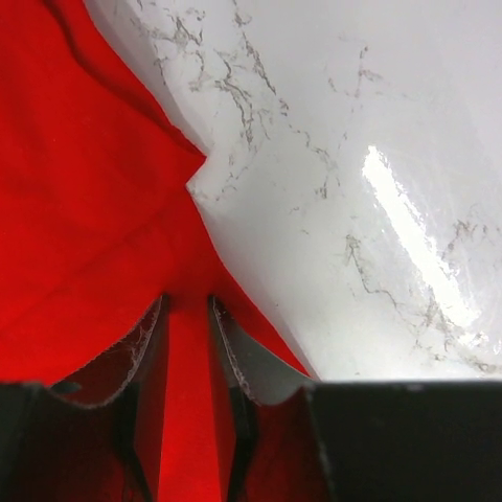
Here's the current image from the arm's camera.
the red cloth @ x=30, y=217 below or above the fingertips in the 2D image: above
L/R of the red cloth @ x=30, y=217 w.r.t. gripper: left
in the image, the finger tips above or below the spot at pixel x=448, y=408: above
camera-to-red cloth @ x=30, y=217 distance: 15.7cm
